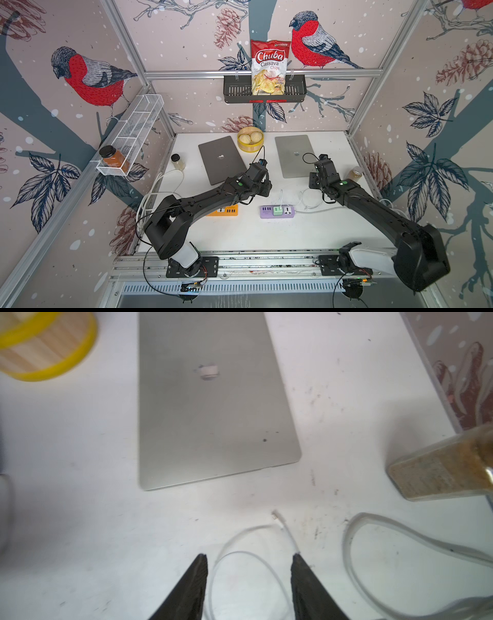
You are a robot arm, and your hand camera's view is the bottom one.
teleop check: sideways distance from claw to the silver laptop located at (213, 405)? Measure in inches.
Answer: left: 1.9 in
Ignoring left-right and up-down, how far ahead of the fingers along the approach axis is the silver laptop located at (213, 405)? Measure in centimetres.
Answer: roughly 19.5 cm
